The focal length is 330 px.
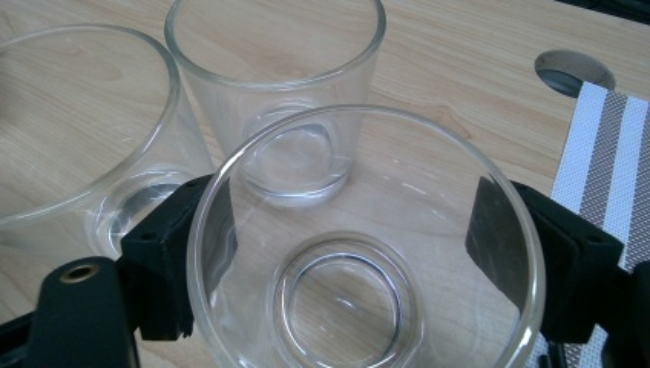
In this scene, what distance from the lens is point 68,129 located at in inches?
7.59

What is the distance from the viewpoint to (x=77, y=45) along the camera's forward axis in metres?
0.11

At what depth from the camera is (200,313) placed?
65 mm

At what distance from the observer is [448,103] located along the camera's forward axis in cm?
20.7

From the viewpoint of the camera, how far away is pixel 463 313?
12.4cm

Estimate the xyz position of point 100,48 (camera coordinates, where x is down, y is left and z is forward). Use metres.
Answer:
(-0.046, 0.076, 0.113)

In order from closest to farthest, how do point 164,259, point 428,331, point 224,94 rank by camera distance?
point 164,259
point 224,94
point 428,331

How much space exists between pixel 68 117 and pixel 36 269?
9.3 centimetres

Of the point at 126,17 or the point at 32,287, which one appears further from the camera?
the point at 126,17

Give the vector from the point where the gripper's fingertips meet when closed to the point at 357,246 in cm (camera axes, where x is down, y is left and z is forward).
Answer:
(2.2, -0.7, 3.9)

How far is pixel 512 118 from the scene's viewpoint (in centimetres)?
20.0

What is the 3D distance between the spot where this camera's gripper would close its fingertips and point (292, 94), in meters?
0.04

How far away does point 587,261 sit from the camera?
6.5 cm

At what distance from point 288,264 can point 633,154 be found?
0.656 feet

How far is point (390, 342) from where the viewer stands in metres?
0.14

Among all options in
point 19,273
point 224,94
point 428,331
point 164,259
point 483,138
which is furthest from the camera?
point 483,138

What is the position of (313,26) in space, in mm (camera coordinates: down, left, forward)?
(-69, 5, 146)

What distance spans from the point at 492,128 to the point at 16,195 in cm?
26.4

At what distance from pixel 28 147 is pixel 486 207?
235 millimetres

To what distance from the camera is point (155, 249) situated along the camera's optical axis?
0.06 metres

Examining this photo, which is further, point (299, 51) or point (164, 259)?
point (299, 51)

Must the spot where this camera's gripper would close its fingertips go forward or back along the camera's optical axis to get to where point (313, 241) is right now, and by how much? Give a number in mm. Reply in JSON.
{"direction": "forward", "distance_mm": 42}

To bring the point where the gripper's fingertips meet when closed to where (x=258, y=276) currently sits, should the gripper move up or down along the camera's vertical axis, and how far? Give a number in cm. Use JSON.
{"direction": "down", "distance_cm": 3.1}

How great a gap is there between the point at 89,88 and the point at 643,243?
9.85 inches

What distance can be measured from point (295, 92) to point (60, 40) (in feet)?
0.27

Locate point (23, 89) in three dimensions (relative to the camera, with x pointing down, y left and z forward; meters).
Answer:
(-0.032, 0.101, 0.112)

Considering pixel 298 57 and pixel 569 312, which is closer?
pixel 569 312
